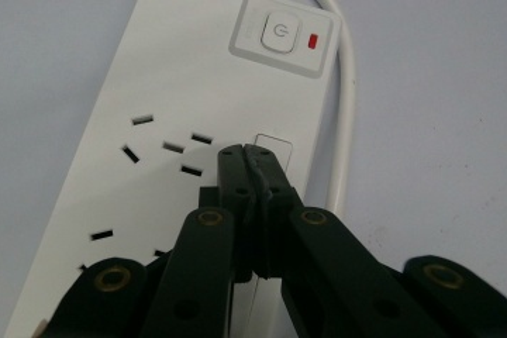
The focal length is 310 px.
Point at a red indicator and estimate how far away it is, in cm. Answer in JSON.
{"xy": [313, 42], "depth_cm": 12.1}
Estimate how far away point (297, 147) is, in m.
0.113
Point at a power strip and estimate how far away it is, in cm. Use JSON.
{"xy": [217, 80], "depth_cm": 11.8}
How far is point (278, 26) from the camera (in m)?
0.121
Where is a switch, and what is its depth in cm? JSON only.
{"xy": [279, 35], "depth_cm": 12.0}
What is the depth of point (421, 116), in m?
0.145
